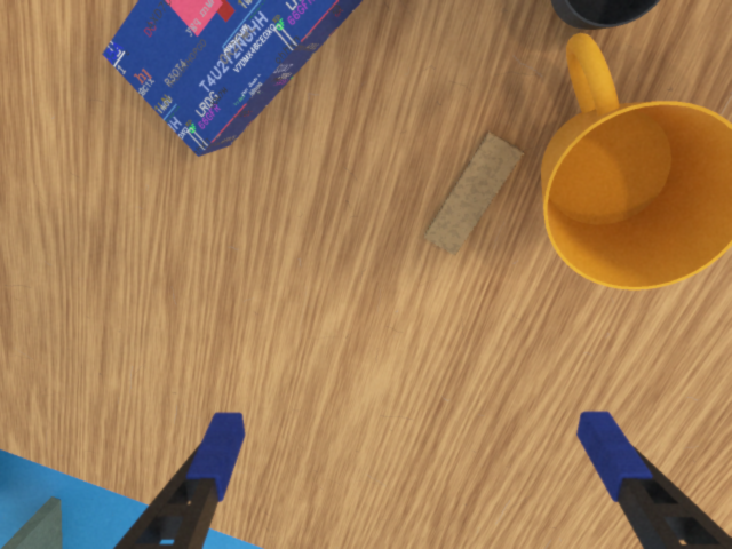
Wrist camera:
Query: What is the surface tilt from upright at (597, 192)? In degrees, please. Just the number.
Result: 90
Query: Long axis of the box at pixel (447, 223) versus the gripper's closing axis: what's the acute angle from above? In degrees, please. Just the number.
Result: 62
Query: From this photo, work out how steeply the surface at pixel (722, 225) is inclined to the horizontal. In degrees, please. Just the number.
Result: 85
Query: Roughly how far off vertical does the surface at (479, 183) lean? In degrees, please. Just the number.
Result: 90
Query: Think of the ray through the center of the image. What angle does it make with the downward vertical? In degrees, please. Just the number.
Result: 26
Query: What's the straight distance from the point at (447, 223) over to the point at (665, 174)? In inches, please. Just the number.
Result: 5.3
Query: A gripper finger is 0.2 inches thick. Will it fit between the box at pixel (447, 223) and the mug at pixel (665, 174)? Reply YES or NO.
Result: YES
